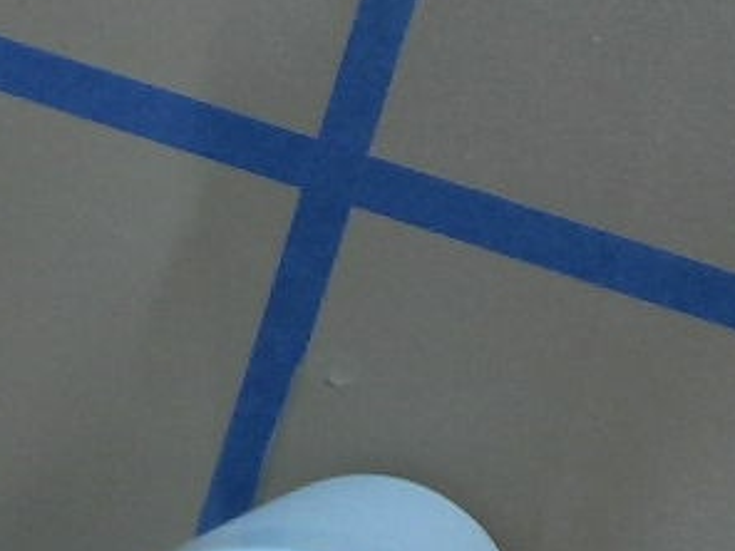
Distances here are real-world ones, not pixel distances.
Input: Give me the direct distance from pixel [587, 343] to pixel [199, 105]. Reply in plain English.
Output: Roughly 8.5cm.
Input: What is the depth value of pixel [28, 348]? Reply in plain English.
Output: Around 22.7cm.
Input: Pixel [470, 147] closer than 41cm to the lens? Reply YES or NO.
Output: YES.
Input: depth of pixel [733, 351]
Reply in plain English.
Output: Estimated at 20.7cm.
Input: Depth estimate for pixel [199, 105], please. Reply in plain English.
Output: It's 21.5cm away.
